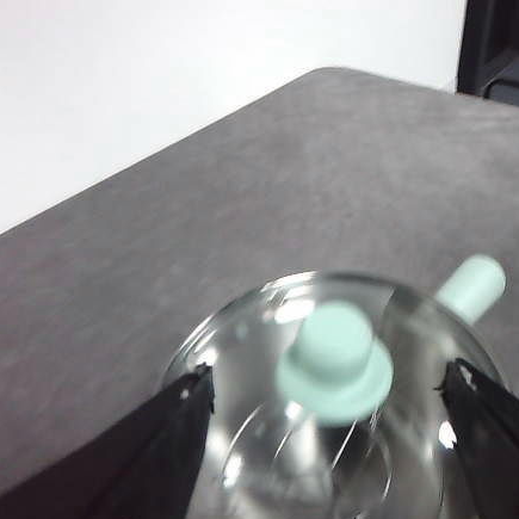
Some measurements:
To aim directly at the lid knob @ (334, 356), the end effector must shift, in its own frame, down.
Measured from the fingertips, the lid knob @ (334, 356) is 3.6 in away.
